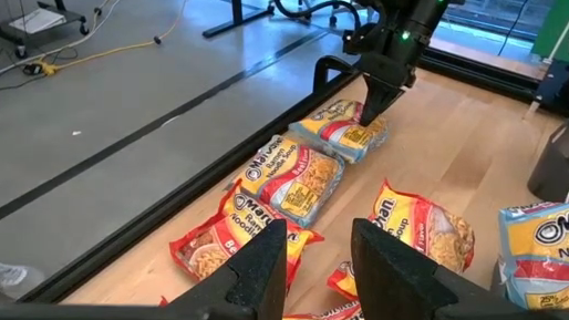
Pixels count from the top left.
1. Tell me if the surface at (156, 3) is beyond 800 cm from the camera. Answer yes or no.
No
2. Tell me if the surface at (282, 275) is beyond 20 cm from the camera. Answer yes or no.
No
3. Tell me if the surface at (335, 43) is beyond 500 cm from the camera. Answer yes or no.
No
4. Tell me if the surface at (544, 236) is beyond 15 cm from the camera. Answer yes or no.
Yes
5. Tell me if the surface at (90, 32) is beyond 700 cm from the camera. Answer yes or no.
No
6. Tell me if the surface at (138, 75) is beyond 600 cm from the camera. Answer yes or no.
No
